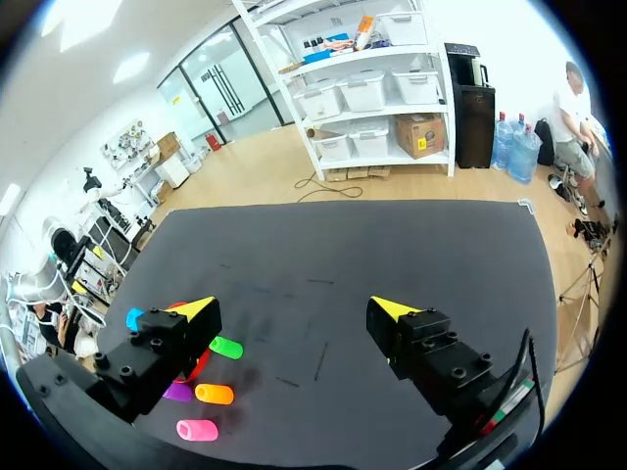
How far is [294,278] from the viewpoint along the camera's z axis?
1.110ft

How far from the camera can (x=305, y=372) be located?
22.7 cm

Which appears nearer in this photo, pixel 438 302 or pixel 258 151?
pixel 438 302

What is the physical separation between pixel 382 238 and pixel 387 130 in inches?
50.46

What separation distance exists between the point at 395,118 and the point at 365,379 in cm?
161.5

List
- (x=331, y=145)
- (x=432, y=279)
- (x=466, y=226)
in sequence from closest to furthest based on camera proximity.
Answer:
(x=432, y=279) → (x=466, y=226) → (x=331, y=145)

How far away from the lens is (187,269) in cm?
46.3

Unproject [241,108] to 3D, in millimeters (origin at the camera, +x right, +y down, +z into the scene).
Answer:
(-1159, -2341, 3412)

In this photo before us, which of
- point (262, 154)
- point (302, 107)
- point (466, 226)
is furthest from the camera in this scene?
point (262, 154)

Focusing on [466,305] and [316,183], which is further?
[316,183]

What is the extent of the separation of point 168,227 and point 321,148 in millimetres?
1269

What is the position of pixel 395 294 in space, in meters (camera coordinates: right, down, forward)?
(0.130, 0.091, 0.256)

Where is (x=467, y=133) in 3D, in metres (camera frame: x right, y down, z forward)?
(1.166, -0.668, 0.984)

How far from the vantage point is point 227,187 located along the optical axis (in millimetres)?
2520

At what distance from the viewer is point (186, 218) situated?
2.131 ft

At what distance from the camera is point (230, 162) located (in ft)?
10.324

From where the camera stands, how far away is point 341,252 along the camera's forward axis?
34.0 cm

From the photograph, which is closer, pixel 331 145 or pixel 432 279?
pixel 432 279

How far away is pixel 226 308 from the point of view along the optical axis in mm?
343

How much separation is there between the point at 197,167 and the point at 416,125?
4040 millimetres

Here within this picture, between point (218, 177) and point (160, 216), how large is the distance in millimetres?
1355

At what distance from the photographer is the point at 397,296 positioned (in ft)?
0.831

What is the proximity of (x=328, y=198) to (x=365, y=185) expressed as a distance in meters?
0.310
